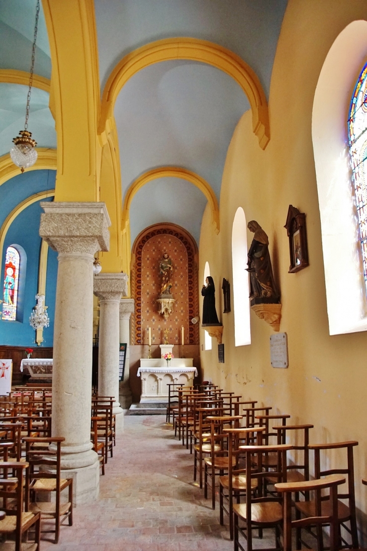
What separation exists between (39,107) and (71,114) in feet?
13.4

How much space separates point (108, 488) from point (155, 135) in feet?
25.1

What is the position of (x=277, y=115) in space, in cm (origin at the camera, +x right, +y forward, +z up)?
(139, 615, 235)

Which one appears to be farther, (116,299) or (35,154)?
(116,299)

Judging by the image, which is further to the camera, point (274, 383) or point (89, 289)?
point (274, 383)

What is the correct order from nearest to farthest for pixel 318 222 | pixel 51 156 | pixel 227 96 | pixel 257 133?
pixel 318 222 → pixel 257 133 → pixel 227 96 → pixel 51 156

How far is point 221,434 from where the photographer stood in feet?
16.0

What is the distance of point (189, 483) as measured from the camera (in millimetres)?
5301

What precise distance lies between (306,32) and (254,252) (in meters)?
2.84

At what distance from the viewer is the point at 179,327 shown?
15781 mm

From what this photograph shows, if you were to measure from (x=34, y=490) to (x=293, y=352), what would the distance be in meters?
3.34

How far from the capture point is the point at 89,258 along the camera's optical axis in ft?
17.7

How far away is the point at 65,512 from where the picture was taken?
4.00 meters

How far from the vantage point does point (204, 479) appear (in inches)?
191

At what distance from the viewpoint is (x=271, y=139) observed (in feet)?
21.2

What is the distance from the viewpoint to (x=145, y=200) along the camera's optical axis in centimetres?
1417

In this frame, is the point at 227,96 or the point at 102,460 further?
the point at 227,96

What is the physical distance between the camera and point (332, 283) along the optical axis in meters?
4.28

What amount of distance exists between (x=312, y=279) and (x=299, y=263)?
11.3 inches

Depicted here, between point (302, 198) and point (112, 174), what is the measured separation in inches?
193

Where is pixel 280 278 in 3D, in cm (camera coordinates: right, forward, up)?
(139, 597, -4)

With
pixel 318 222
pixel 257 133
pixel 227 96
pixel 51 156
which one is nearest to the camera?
pixel 318 222

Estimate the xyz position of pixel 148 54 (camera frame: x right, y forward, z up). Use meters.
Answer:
(-0.57, 6.65, 3.52)
